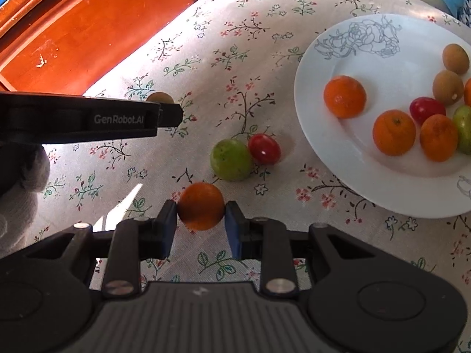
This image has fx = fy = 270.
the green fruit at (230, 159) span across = 29 millimetres
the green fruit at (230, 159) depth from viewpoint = 183 millimetres
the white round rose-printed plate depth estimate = 192 millimetres
